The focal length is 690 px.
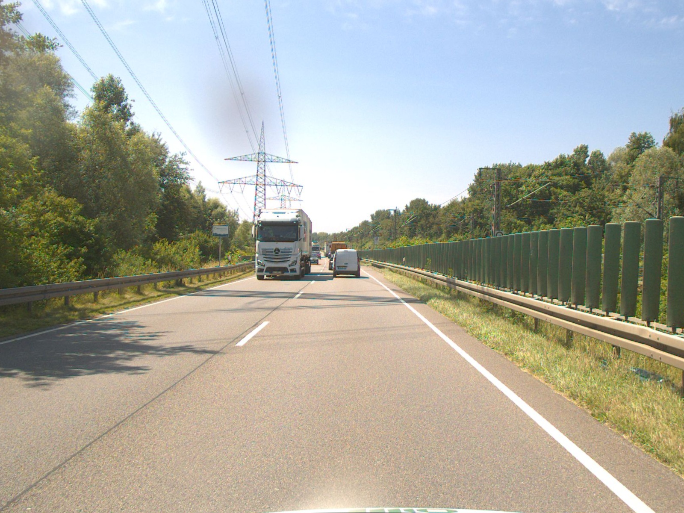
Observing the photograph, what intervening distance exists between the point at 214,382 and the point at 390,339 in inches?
193

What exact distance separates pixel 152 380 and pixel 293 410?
2382 mm

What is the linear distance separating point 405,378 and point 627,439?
333 cm

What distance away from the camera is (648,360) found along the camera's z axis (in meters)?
8.14

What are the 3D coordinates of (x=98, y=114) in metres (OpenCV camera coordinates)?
(-15.20, -8.47, 43.68)

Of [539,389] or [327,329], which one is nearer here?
[539,389]

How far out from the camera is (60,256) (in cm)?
2240

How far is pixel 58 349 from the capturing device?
35.9 feet

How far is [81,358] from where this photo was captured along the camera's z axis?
33.0 ft

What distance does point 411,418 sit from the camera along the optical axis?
6.47 m

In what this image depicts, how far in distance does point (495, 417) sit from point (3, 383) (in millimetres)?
5598

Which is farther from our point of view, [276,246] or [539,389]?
[276,246]

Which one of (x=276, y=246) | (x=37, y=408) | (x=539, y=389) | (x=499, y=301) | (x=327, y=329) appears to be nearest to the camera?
(x=37, y=408)

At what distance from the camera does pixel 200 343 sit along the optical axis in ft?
38.0

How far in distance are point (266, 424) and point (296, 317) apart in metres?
10.3

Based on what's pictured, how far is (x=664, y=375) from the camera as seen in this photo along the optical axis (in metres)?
7.76

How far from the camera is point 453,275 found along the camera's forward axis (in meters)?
24.6

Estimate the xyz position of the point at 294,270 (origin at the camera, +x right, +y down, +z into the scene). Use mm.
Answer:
(-2762, 768, 40534)

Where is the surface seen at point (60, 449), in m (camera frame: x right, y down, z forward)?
(-2.15, 1.41, 5.38)

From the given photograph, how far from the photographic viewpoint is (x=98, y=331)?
13.5 metres

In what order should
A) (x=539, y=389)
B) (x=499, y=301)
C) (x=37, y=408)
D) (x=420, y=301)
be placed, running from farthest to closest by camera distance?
(x=420, y=301) > (x=499, y=301) > (x=539, y=389) > (x=37, y=408)

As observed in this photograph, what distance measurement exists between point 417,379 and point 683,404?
3.07 m

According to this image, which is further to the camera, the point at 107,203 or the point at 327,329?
the point at 107,203
